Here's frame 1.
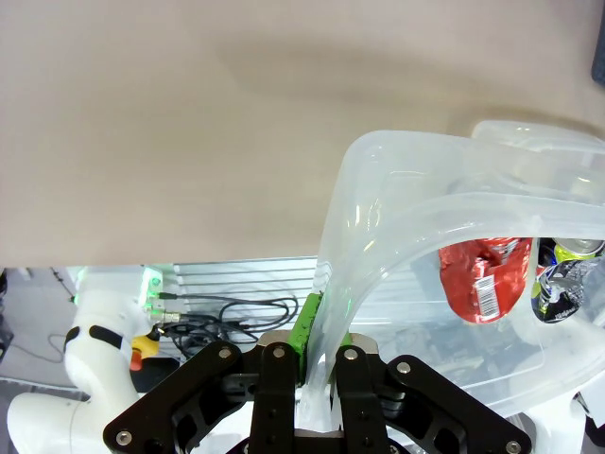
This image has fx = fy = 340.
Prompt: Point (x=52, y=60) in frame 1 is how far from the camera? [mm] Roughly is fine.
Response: 242

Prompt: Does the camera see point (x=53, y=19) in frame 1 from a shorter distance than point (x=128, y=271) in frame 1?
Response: Yes.

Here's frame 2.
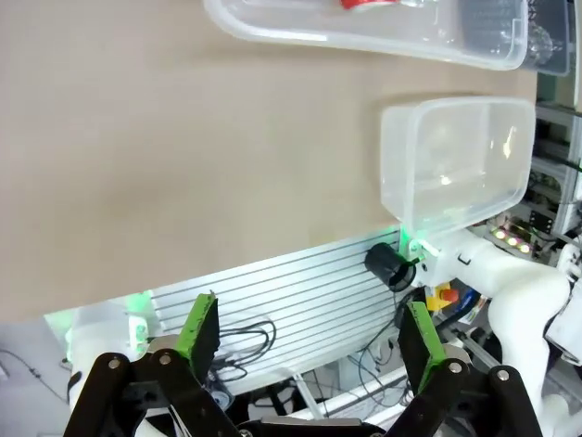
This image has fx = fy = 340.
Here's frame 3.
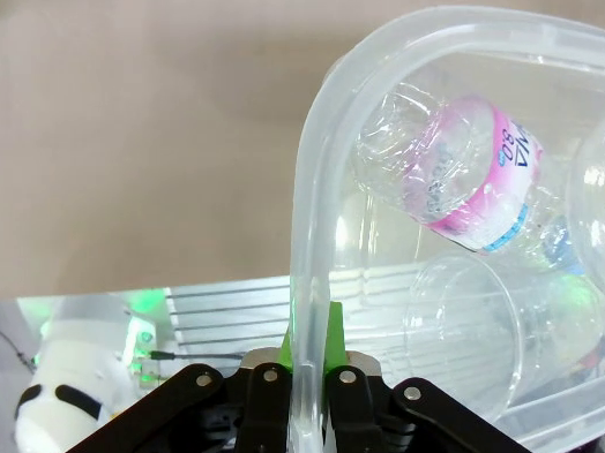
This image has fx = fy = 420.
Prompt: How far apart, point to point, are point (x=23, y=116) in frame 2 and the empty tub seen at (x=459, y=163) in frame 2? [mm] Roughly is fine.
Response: 717

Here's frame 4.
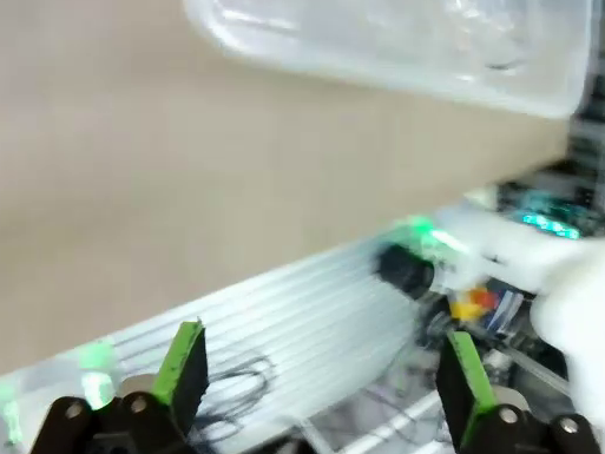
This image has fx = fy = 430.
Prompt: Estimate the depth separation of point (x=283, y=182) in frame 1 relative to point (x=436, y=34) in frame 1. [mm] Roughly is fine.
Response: 93

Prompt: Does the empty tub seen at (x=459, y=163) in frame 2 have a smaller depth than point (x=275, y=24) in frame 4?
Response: No.

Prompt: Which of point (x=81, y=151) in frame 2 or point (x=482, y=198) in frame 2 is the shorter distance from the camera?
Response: point (x=81, y=151) in frame 2

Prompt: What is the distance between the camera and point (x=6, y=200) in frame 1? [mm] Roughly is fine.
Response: 326

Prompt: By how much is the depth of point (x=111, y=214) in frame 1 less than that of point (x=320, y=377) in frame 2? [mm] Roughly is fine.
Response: 520

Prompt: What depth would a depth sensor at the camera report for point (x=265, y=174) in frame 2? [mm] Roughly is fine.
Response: 460

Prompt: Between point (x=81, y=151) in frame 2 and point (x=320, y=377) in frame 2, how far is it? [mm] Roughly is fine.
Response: 834

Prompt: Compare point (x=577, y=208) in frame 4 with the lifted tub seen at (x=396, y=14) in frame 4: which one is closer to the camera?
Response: lifted tub seen at (x=396, y=14) in frame 4

